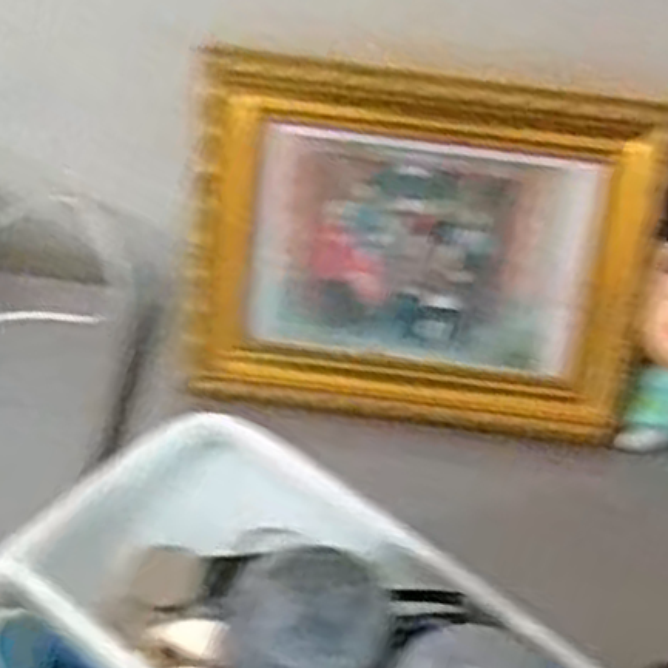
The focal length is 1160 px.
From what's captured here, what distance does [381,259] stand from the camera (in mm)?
532

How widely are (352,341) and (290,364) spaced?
0.101ft

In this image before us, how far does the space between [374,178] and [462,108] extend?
48 millimetres

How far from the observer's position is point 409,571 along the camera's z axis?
0.382m

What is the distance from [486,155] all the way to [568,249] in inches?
2.19

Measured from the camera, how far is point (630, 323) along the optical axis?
52.1 cm

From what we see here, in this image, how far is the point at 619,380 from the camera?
1.741 feet

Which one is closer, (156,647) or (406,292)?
(156,647)

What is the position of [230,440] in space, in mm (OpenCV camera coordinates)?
(-36, 38, 410)

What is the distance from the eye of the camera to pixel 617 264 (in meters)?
0.517

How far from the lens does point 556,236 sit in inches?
20.48

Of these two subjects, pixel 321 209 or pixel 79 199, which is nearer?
pixel 321 209

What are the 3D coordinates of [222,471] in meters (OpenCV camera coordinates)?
(-0.038, 0.048, 0.402)

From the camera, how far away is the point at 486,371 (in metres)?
0.540

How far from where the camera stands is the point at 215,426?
1.350 ft

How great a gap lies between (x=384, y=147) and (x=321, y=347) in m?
0.096

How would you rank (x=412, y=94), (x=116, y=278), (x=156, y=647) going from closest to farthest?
(x=156, y=647), (x=412, y=94), (x=116, y=278)

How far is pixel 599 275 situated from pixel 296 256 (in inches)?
5.36

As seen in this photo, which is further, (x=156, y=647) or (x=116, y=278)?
(x=116, y=278)

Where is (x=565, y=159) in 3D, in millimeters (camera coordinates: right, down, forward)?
(101, -75, 510)

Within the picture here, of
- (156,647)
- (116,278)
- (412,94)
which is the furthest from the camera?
(116,278)

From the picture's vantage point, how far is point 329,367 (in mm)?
545

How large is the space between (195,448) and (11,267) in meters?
0.217
